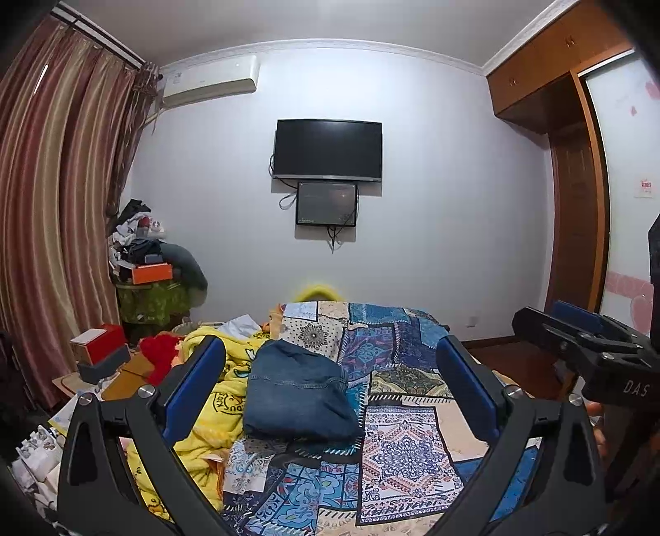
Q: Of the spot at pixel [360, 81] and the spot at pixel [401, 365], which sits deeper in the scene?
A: spot at pixel [360, 81]
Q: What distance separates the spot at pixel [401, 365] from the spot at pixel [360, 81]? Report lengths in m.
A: 1.91
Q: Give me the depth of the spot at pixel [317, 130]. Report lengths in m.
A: 1.54
